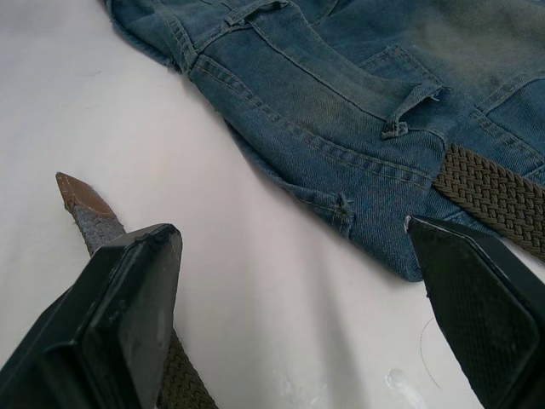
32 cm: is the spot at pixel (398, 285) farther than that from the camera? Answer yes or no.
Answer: No
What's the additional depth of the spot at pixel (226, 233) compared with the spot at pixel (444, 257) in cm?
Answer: Looks like 11.0 cm.
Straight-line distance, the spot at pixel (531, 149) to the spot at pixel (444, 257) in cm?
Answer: I get 15.1 cm.
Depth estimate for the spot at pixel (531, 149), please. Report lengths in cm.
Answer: Its depth is about 18.2 cm.
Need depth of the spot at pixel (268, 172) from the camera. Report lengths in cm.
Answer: It's 20.3 cm away.
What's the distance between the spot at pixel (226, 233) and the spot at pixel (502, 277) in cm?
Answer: Looks like 14.5 cm.
